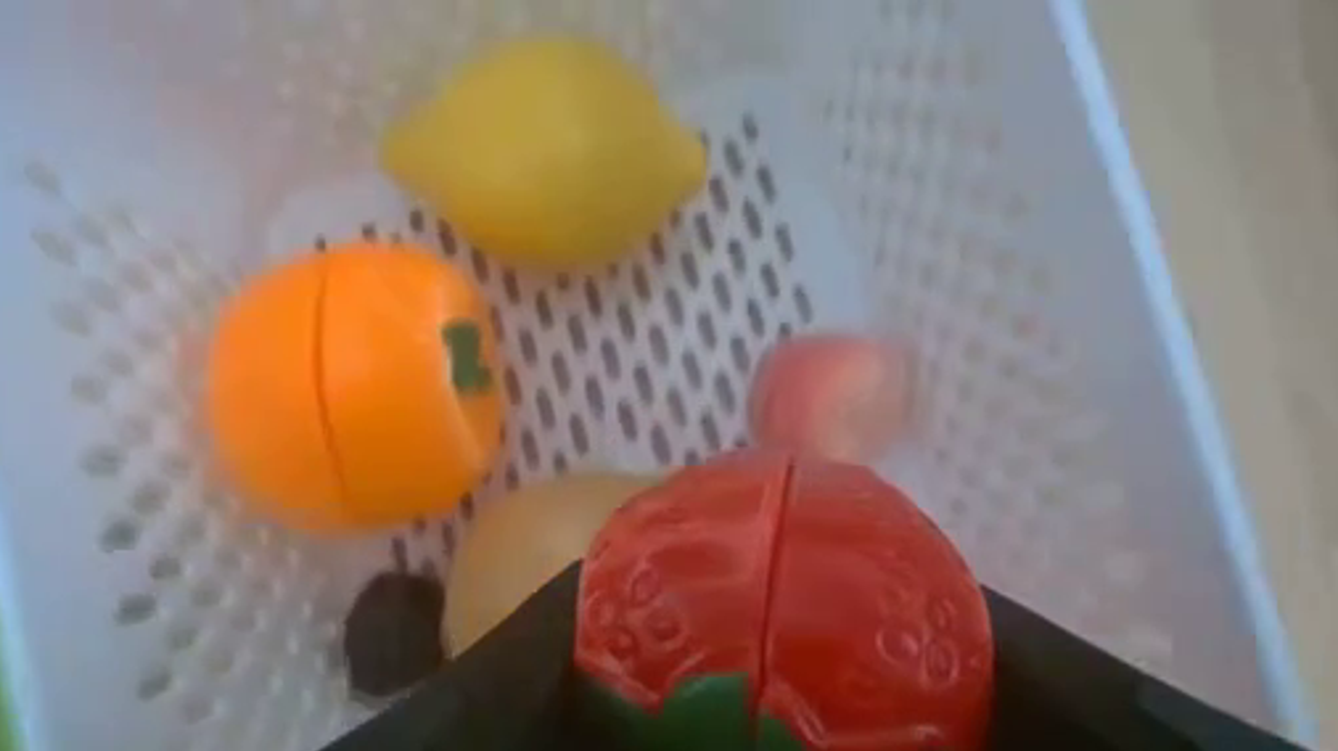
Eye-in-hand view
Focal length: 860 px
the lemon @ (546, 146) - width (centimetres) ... 4
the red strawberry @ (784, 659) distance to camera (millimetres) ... 71
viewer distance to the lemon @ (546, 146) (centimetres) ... 15
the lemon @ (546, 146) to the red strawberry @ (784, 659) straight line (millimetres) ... 110
